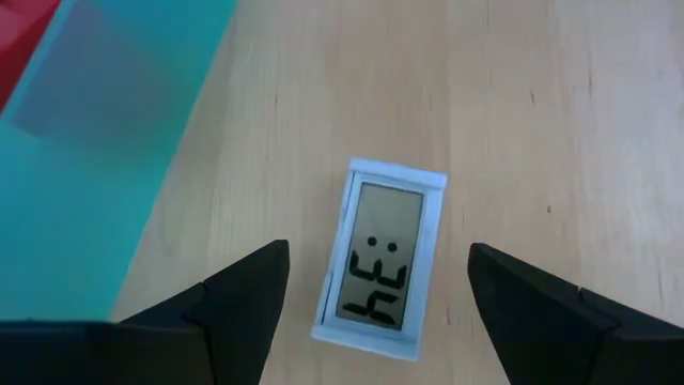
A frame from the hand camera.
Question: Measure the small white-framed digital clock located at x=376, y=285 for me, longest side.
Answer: 2.4 inches

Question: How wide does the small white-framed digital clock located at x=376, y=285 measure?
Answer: 1.3 inches

